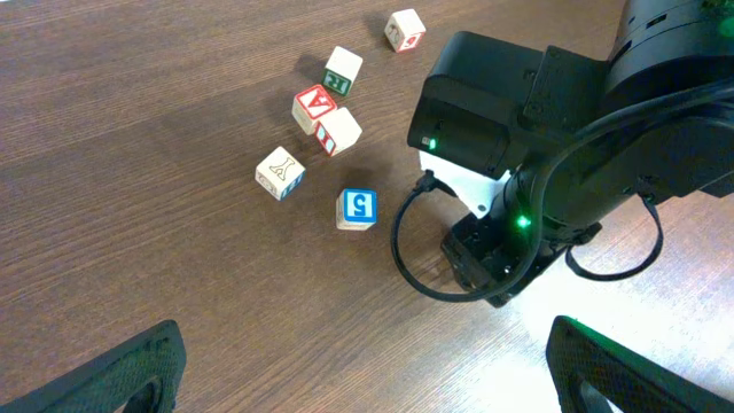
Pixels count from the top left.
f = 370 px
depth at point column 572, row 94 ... 178 millimetres
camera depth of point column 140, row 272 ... 294 millimetres
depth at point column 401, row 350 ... 336 millimetres
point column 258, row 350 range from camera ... 303 millimetres
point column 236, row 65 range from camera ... 368 millimetres
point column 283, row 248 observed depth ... 332 millimetres
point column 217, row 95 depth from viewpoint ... 354 millimetres
